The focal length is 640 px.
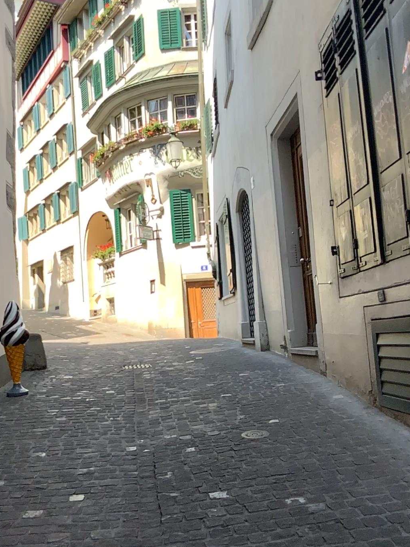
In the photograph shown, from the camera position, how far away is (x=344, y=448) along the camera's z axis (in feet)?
12.8

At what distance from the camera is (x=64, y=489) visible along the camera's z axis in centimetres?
351

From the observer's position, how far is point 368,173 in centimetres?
461

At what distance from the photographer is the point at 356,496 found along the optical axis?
3163 mm

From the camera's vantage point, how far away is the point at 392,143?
4.13 metres

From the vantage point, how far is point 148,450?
164 inches

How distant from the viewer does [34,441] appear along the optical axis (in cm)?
446

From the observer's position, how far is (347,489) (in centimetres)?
325

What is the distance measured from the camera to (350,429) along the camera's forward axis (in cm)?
425

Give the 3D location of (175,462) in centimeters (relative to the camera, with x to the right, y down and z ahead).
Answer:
(-18, 116, 390)
